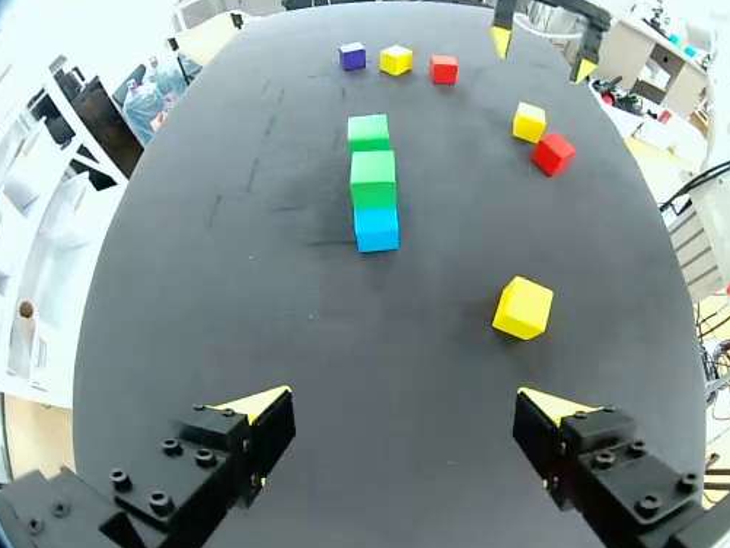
(1) Need to know the nearer one: pixel <424, 324> or pixel <217, 219>.
Solution: pixel <424, 324>
(2) Is pixel <341, 308> more remote from the camera than pixel <334, 187>? Reply YES or NO.
Solution: NO
(3) I want to know how far the blue cubes at <376, 229> is from the camera. (in cm)
Solution: 21.4cm
(4) Camera-to-pixel <235, 120> range? (in cm)
Solution: 33.4cm
(5) Please estimate how far the blue cubes at <376, 229> lies from pixel <341, 308>. (in cm)
Solution: 6.2cm
(6) Quick one: depth of pixel <214, 64>? (in cm)
Solution: 43.4cm
(7) How far is pixel <619, 357> from me, looking through this camera? (in cm)
Solution: 17.9cm
